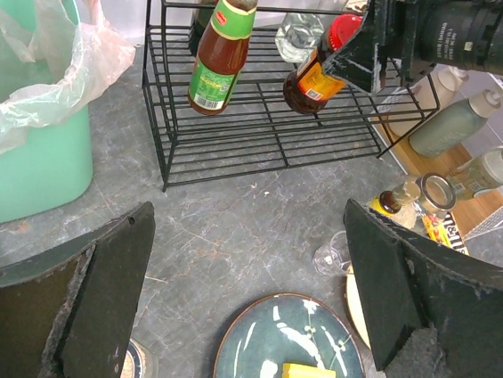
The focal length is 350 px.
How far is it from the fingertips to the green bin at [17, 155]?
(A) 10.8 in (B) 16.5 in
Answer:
A
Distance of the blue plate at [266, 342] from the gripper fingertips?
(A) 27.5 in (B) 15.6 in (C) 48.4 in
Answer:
B
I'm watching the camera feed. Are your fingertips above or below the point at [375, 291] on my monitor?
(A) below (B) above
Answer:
B
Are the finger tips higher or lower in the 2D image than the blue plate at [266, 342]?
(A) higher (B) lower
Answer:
A
